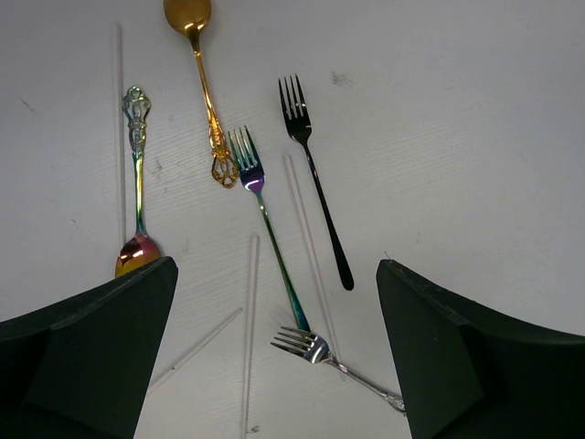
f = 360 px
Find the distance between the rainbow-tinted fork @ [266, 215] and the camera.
13.6 inches

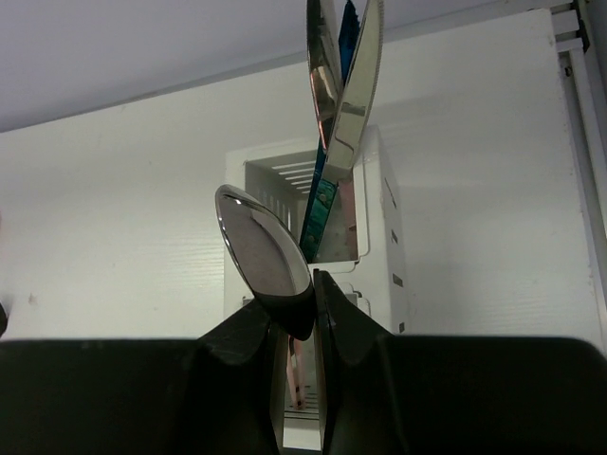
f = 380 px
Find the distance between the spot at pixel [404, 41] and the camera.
14.9 inches

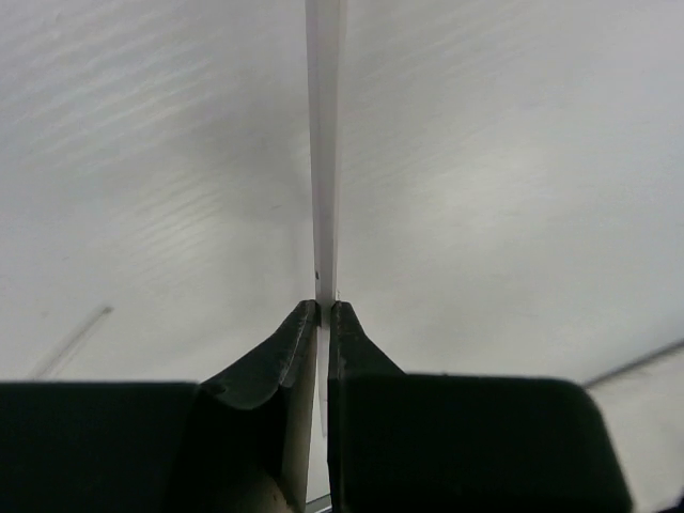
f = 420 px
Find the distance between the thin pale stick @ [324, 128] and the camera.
5.7 inches

